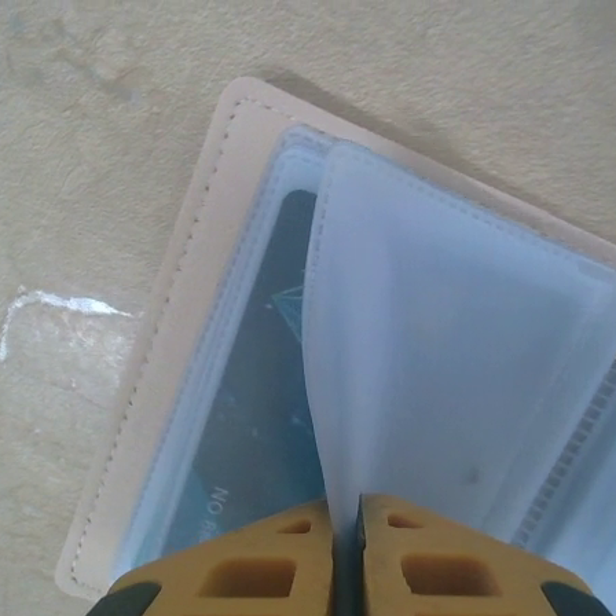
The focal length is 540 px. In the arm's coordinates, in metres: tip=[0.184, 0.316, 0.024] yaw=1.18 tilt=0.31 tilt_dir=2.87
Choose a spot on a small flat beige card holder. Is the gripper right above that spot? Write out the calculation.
Small flat beige card holder: pixel (172, 344)
Spot straight below the gripper: (351, 522)
Gap right in the image ≈ -0.036 m
Gap up in the image ≈ 0.029 m
Image right, in the arm's axes = (cos(yaw), sin(yaw)) = (cos(1.18), sin(1.18)) = (0.381, 0.925)
Image up, in the arm's axes = (-sin(yaw), cos(yaw)) = (-0.925, 0.381)
Move = gap right * image right + gap up * image up = -0.036 * (0.381, 0.925) + 0.029 * (-0.925, 0.381) = (-0.041, -0.022) m
Goal = tip + move = (0.184, 0.316) + (-0.041, -0.022) = (0.143, 0.294) m
Length of the move = sqrt((-0.041)^2 + (-0.022)^2) = 0.047 m
Lined up (within 0.02 m)? 0.047 >= 0.02, so no
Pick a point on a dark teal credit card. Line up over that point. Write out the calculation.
Dark teal credit card: pixel (271, 384)
Spot straight below the gripper: (351, 522)
Gap right in the image ≈ -0.016 m
Gap up in the image ≈ 0.023 m
Image right, in the arm's axes = (cos(yaw), sin(yaw)) = (cos(1.18), sin(1.18)) = (0.381, 0.925)
Image up, in the arm's axes = (-sin(yaw), cos(yaw)) = (-0.925, 0.381)
Move = gap right * image right + gap up * image up = -0.016 * (0.381, 0.925) + 0.023 * (-0.925, 0.381) = (-0.027, -0.006) m
Goal = tip + move = (0.184, 0.316) + (-0.027, -0.006) = (0.157, 0.310) m
Length of the move = sqrt((-0.027)^2 + (-0.006)^2) = 0.028 m
Lined up to begin with (within 0.02 m)? 0.028 >= 0.02, so no
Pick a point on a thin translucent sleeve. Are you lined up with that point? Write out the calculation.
Thin translucent sleeve: pixel (461, 344)
Spot straight below the gripper: (351, 522)
Gap right in the image ≈ 0.019 m
Gap up in the image ≈ 0.030 m
Image right, in the arm's axes = (cos(yaw), sin(yaw)) = (cos(1.18), sin(1.18)) = (0.381, 0.925)
Image up, in the arm's axes = (-sin(yaw), cos(yaw)) = (-0.925, 0.381)
Move = gap right * image right + gap up * image up = 0.019 * (0.381, 0.925) + 0.030 * (-0.925, 0.381) = (-0.021, 0.029) m
Goal = tip + move = (0.184, 0.316) + (-0.021, 0.029) = (0.163, 0.345) m
Length of the move = sqrt((-0.021)^2 + 0.029^2) = 0.036 m
Lined up (within 0.02 m)? 0.036 >= 0.02, so no
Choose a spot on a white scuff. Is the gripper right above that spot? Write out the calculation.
White scuff: pixel (81, 305)
Spot straight below the gripper: (351, 522)
Gap right in the image ≈ -0.053 m
Gap up in the image ≈ 0.037 m
Image right, in the arm's axes = (cos(yaw), sin(yaw)) = (cos(1.18), sin(1.18)) = (0.381, 0.925)
Image up, in the arm's axes = (-sin(yaw), cos(yaw)) = (-0.925, 0.381)
Move = gap right * image right + gap up * image up = -0.053 * (0.381, 0.925) + 0.037 * (-0.925, 0.381) = (-0.054, -0.035) m
Goal = tip + move = (0.184, 0.316) + (-0.054, -0.035) = (0.130, 0.281) m
Length of the move = sqrt((-0.054)^2 + (-0.035)^2) = 0.064 m
Lined up (within 0.02 m)? 0.064 >= 0.02, so no
